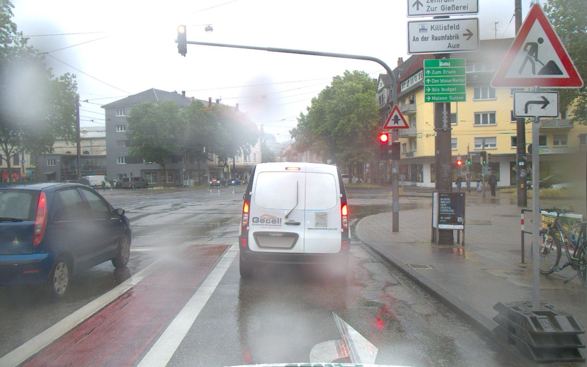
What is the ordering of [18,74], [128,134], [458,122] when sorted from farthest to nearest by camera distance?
[128,134] → [18,74] → [458,122]

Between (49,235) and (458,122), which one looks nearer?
(49,235)

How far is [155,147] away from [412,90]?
69.3 m

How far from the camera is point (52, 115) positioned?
7276 cm

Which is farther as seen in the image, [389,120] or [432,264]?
[389,120]

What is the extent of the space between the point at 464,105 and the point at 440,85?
0.80 meters

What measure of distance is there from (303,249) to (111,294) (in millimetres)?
2725

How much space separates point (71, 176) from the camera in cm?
614

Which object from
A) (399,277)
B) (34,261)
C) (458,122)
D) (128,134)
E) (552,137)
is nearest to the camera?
(34,261)

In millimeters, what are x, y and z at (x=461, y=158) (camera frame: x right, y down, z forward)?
(17823, -2291, 53803)

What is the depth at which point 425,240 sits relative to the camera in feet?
41.3

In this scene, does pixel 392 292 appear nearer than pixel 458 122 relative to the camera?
Yes

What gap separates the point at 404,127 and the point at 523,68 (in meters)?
11.1

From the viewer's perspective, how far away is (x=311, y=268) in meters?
7.44

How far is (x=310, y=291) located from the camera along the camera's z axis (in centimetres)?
724

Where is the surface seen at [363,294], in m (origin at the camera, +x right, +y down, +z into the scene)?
(0.96, 1.59, 7.23)

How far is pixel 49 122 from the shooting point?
2920 inches

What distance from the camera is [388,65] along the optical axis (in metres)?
12.5

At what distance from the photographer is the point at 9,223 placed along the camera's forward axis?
5.95 meters

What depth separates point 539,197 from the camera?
34157 mm

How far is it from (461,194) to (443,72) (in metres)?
2.86

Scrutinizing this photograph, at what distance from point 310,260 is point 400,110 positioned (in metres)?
9.14

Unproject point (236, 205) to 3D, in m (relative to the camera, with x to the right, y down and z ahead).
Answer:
(-0.93, 0.35, 7.46)
